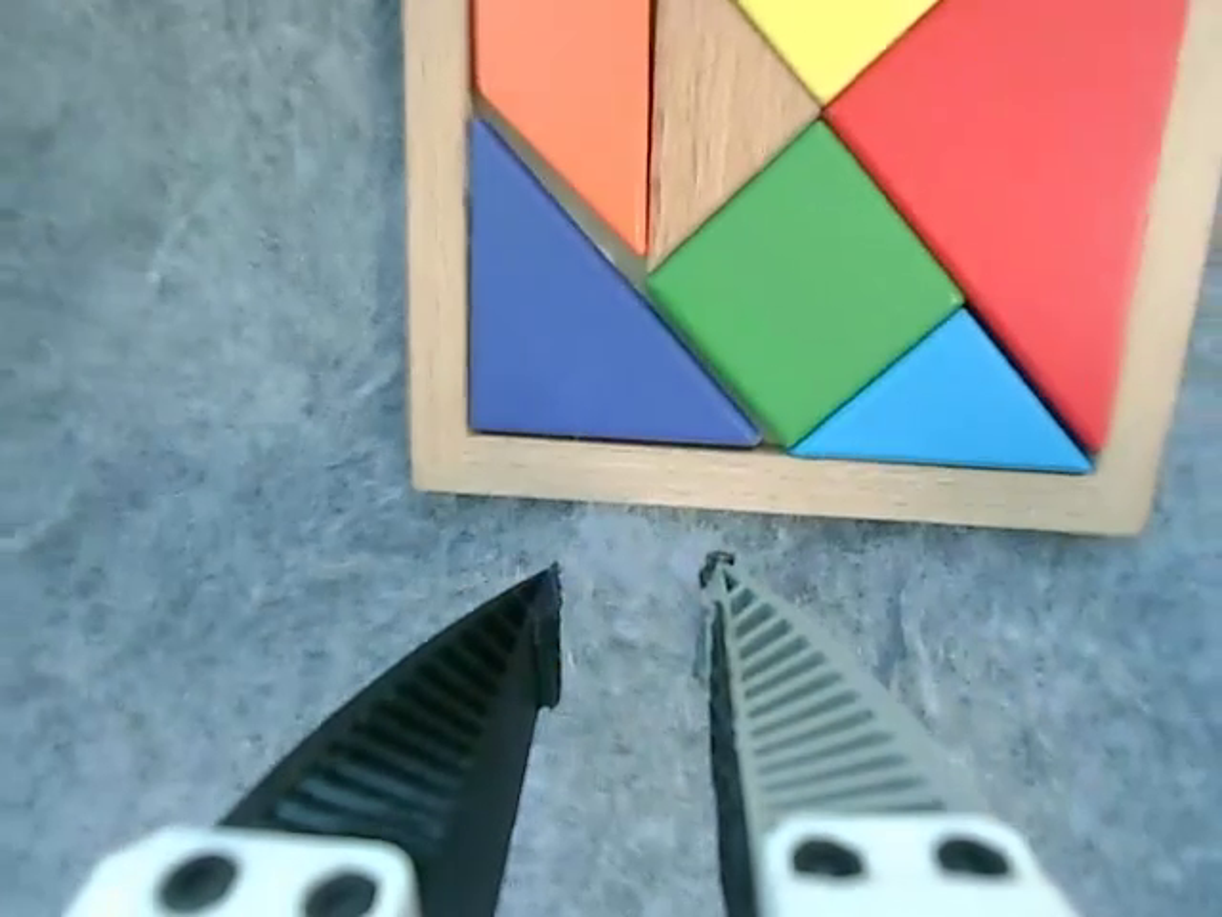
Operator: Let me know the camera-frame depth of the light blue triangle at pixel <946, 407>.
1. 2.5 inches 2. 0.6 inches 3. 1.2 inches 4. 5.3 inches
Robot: 4. 5.3 inches
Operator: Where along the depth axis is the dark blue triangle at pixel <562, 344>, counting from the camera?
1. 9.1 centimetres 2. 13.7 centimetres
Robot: 2. 13.7 centimetres
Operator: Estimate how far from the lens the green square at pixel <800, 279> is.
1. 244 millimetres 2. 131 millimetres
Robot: 2. 131 millimetres
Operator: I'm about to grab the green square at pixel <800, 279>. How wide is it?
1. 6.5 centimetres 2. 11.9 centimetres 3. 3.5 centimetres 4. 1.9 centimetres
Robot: 3. 3.5 centimetres
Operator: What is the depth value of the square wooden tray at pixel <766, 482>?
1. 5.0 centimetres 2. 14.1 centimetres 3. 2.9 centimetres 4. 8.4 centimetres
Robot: 2. 14.1 centimetres
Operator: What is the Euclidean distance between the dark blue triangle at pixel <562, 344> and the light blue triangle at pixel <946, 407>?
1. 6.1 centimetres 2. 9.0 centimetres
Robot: 1. 6.1 centimetres
